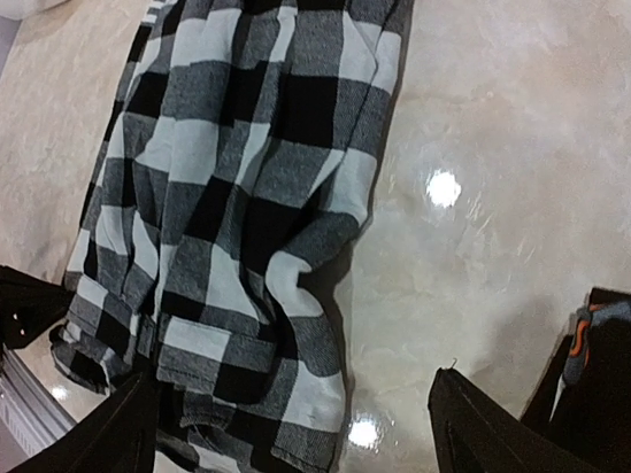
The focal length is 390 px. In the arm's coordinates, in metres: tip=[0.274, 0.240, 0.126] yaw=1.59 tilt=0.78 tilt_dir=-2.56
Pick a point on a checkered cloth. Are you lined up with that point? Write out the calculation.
Checkered cloth: at (235, 171)
Where the gripper would land if it went straight down: (398, 332)
Gap right in the picture ≈ -0.083 m
Gap up in the picture ≈ 0.095 m
Picture right, in the arm's axes = (cos(yaw), sin(yaw)) = (cos(1.59), sin(1.59)) = (-0.019, 1.000)
Picture up, in the arm's axes = (-sin(yaw), cos(yaw)) = (-1.000, -0.019)
Move = gap right × picture right + gap up × picture up = -0.083 × (-0.019, 1.000) + 0.095 × (-1.000, -0.019) = (-0.093, -0.085) m
Target = tip + move = (0.274, 0.240) + (-0.093, -0.085) = (0.181, 0.155) m
Length of the move = √((-0.093)² + (-0.085)²) = 0.126 m
Lined up (within 0.02 m)? 0.126 ≥ 0.02, so no
